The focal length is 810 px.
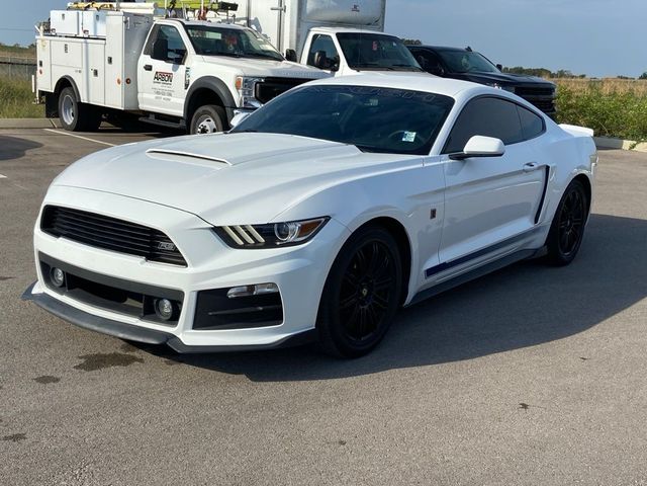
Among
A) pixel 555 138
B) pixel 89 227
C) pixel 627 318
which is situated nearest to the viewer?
pixel 89 227

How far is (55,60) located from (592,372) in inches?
551

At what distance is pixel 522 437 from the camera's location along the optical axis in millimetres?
3852

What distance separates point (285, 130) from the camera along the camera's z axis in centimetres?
577

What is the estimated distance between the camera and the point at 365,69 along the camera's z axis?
570 inches

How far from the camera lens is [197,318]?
4.05m

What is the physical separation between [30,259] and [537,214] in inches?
160

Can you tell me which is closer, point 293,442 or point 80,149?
point 293,442

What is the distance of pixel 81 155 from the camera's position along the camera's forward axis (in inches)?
494

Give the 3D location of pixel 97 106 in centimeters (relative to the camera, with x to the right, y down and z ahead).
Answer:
(-443, -267, 1594)

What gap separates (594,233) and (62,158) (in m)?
7.74

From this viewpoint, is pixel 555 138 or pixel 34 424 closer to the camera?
pixel 34 424

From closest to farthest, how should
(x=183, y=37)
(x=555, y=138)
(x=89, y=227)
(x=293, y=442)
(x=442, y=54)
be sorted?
(x=293, y=442)
(x=89, y=227)
(x=555, y=138)
(x=183, y=37)
(x=442, y=54)

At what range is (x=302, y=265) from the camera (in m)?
4.09

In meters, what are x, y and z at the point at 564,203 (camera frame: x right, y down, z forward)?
(2.06, -0.34, 6.95)

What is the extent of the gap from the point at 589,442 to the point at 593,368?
1.02 meters

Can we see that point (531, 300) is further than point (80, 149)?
No

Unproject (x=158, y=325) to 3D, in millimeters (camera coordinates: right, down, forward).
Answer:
(-837, 417, 4113)

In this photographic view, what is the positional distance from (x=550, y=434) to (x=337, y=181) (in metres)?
1.70

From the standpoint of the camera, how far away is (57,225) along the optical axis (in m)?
4.57

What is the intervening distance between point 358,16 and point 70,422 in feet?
45.6

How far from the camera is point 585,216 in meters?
7.41

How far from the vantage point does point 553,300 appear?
6.15m
